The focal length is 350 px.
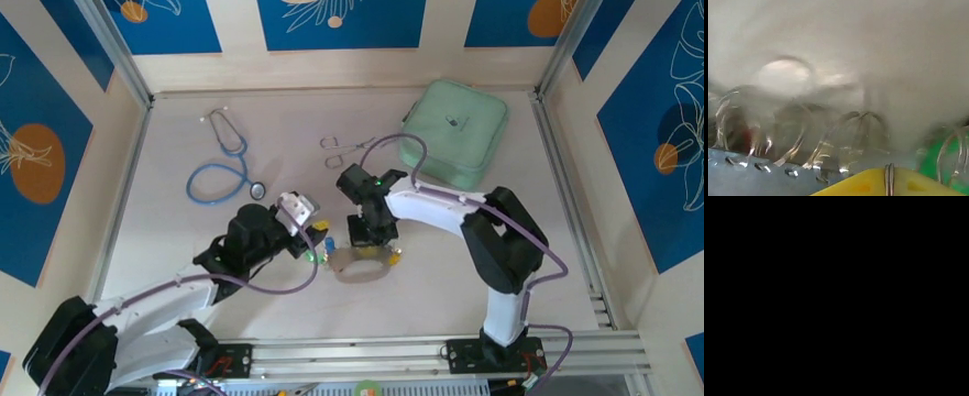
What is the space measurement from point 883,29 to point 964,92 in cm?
3.1

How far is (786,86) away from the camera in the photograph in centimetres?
11.8

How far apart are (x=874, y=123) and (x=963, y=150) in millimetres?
29

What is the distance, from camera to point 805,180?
12.4cm

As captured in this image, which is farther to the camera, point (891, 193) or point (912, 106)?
point (912, 106)

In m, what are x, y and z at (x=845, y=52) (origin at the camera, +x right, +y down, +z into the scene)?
(0.002, -0.014, 0.106)

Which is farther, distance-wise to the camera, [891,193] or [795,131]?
[795,131]

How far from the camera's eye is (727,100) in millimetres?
127

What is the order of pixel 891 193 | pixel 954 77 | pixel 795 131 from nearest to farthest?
1. pixel 891 193
2. pixel 954 77
3. pixel 795 131

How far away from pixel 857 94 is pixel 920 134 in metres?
0.024

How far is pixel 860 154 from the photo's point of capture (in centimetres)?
12.1

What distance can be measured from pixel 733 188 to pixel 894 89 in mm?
70

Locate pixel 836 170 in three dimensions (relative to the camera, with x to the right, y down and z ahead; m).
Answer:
(0.000, 0.024, 0.121)

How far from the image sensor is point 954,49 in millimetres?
96

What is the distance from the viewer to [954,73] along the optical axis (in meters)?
0.099

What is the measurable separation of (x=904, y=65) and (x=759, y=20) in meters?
0.046

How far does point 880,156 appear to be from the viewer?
11.9 centimetres

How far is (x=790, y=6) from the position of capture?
0.104 metres

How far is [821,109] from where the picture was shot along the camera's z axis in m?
0.118

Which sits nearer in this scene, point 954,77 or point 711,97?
point 954,77

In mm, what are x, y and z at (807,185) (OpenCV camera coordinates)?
(-10, 29, 124)

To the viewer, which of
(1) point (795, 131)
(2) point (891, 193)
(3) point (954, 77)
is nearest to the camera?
(2) point (891, 193)

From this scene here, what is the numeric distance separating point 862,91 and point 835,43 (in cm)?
1.7
